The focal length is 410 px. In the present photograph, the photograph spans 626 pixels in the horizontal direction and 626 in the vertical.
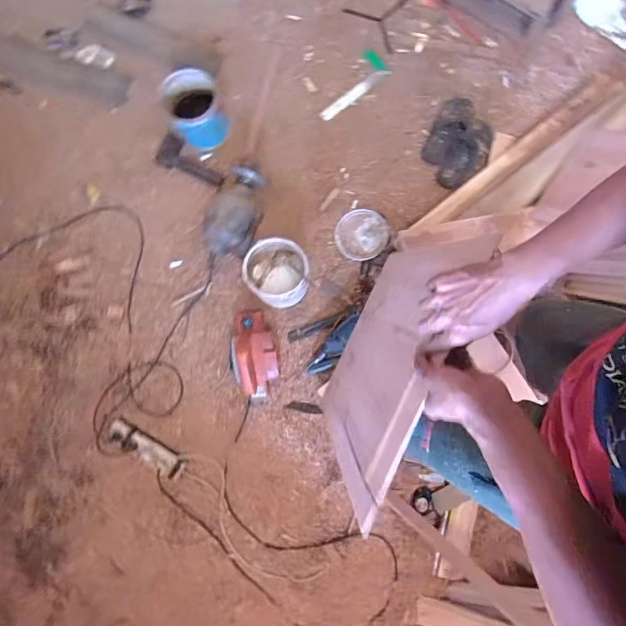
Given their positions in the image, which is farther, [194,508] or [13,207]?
[13,207]

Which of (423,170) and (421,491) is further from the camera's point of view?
(423,170)

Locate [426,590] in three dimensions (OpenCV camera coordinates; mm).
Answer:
(348, 821, 1310)

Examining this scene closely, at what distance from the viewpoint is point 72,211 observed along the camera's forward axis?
1.58 meters

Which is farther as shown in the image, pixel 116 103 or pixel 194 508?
pixel 116 103

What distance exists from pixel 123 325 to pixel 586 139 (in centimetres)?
173.3

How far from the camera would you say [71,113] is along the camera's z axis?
1634 millimetres

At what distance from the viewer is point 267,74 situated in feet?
5.16

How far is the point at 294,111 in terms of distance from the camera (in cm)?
155.0

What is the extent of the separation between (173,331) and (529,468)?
1290mm

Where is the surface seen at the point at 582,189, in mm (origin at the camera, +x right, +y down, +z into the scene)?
(897, -411, 1256)

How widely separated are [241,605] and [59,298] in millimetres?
1176

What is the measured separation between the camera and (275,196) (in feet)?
5.02

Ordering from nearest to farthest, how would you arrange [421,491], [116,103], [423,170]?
[421,491]
[423,170]
[116,103]

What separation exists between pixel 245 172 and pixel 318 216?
329 millimetres

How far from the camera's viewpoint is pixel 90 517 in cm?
151.8

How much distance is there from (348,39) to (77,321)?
1.47m

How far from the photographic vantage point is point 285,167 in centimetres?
151.7

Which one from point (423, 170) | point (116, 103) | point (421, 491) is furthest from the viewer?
point (116, 103)

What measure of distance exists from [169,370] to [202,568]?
0.64m

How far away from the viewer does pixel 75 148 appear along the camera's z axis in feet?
5.31

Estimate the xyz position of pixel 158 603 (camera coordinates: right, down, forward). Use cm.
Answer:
(-47.3, 90.3, 147.8)

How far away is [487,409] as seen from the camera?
42.6 centimetres
